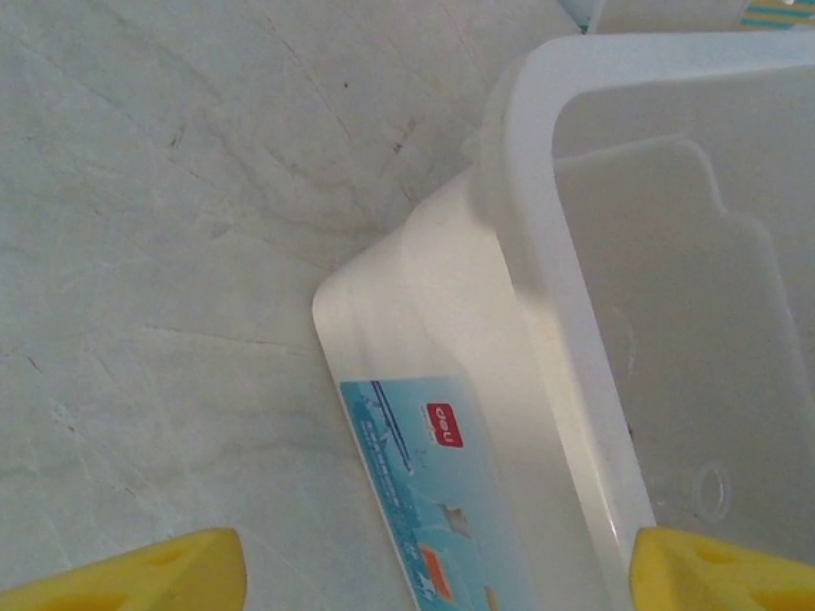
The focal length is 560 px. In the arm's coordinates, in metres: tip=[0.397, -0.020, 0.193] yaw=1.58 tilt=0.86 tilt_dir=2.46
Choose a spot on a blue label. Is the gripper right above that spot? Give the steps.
Blue label: pixel (422, 444)
Going straight down, the gripper lands at: (183, 491)
Error right in the picture ~ 0.063 m
Error up in the picture ~ 0.018 m
Picture right, in the arm's axes = (cos(yaw), sin(yaw)) = (cos(1.58), sin(1.58)) = (-0.009, 1.000)
Picture up, in the arm's axes = (-sin(yaw), cos(yaw)) = (-1.000, -0.009)
Move = error right * picture right + error up * picture up = 0.063 * (-0.009, 1.000) + 0.018 * (-1.000, -0.009) = (-0.019, 0.063) m
Goal = tip + move = (0.397, -0.020) + (-0.019, 0.063) = (0.378, 0.043) m
Distance to move = sqrt((-0.019)**2 + 0.063**2) = 0.066 m
Lined up (within 0.02 m)? 0.066 >= 0.02, so no
